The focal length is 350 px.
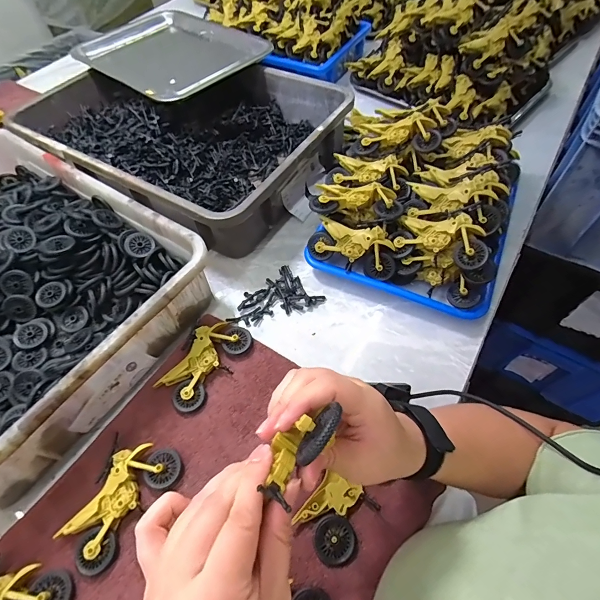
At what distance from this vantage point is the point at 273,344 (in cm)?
44.6

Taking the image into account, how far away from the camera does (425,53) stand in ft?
2.197

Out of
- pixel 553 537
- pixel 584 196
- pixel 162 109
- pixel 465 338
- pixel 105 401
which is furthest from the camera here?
pixel 162 109

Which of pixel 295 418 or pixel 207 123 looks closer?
pixel 295 418

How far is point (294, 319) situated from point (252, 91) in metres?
0.476

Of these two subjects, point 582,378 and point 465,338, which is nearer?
point 465,338

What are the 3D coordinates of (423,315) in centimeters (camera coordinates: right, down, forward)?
(16.4, 2.0, 46.3)

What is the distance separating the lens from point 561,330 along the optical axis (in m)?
0.734

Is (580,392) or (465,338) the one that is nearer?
(465,338)

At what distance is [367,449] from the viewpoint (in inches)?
9.15

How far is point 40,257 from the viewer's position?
455 mm

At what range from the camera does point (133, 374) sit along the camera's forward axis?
15.93 inches

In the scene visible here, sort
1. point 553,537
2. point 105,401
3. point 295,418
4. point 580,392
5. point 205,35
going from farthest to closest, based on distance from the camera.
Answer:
point 580,392
point 205,35
point 105,401
point 553,537
point 295,418

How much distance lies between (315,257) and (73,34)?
145.9 centimetres

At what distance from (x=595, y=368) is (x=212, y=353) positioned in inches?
32.08

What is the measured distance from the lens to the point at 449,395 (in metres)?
0.386

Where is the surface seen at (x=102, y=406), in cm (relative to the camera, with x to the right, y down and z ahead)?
(-22.2, 12.0, 39.4)

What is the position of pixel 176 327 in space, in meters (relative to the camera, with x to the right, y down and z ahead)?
(-0.157, 0.036, 0.447)

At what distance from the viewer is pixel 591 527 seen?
23.2 centimetres

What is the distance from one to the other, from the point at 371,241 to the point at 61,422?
0.399m

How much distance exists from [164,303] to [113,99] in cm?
56.4

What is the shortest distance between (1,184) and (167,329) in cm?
47.4

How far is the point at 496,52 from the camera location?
1.964 feet
